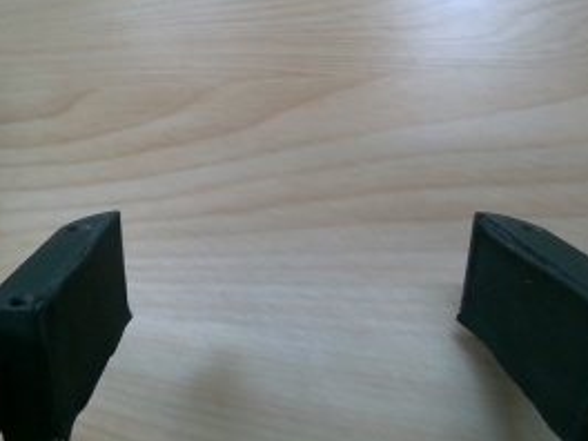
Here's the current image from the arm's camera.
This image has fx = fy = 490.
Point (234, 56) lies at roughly 17 cm from the camera.
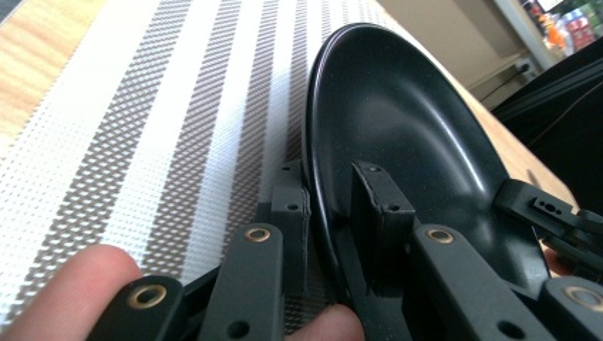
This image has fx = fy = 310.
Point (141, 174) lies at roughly 9 cm from the camera.
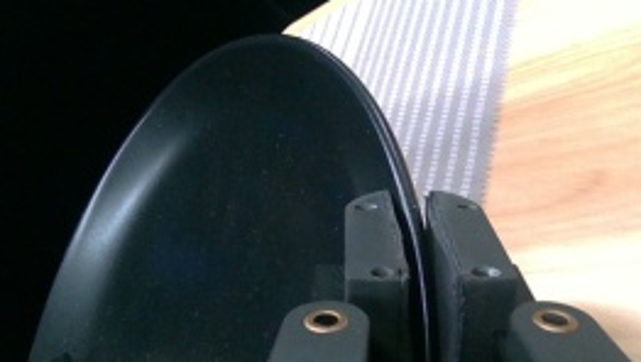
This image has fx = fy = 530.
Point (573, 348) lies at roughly 6 cm from the camera.
